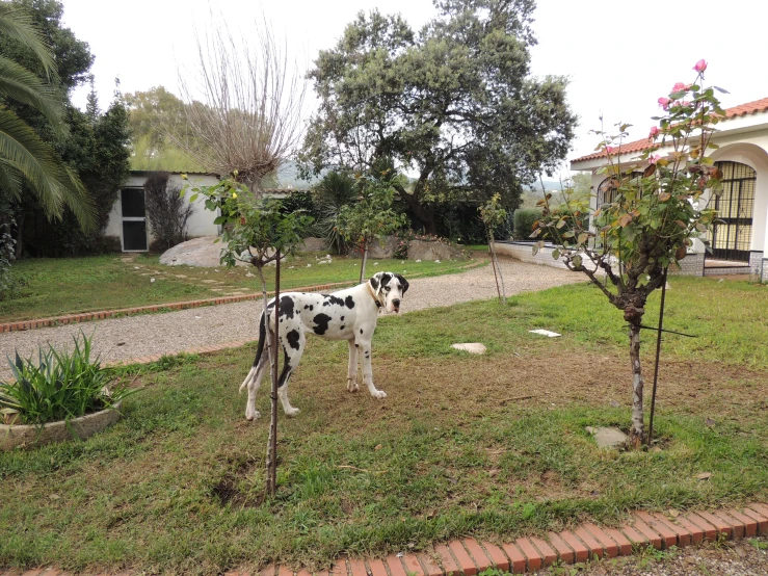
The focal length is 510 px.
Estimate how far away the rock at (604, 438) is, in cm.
365.0
